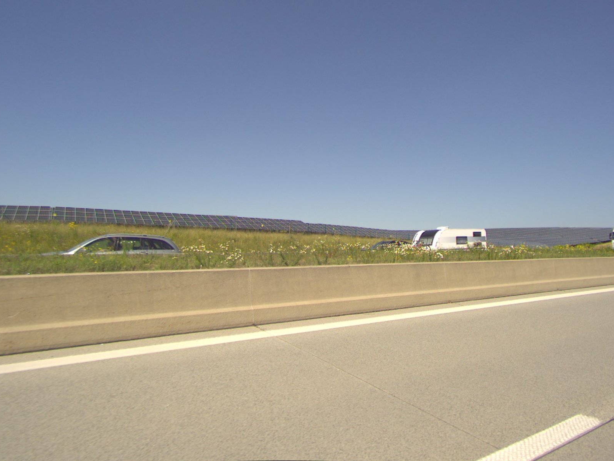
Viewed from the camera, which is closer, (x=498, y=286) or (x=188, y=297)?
(x=188, y=297)

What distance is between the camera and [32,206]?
137 feet

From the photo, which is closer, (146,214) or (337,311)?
(337,311)

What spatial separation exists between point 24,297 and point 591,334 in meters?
8.08

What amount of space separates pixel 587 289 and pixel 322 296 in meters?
8.77

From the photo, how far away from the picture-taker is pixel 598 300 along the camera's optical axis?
9.27m

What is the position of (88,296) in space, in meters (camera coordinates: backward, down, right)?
(-4.94, 0.85, -2.96)

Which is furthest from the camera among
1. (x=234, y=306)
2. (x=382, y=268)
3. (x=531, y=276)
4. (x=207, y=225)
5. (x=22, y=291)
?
(x=207, y=225)

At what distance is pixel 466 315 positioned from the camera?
7077 mm

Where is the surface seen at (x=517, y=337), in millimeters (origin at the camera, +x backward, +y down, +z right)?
(-5806, 1524, 3124)

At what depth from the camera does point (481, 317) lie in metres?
7.05

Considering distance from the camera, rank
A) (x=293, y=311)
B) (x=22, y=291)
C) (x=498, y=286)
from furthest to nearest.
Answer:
(x=498, y=286) → (x=293, y=311) → (x=22, y=291)

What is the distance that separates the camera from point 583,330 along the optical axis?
6.36 m

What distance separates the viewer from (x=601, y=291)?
1086 cm

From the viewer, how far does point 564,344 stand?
216 inches

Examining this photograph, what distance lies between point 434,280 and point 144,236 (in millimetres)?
24590

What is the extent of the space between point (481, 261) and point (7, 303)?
32.3 feet

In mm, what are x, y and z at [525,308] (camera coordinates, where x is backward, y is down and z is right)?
(-8081, 1545, 4513)

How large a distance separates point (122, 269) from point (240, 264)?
202 cm

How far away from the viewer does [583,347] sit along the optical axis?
17.5 ft

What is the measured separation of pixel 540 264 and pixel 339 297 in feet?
25.0

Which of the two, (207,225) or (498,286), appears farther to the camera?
(207,225)

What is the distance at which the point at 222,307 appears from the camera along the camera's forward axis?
19.5ft
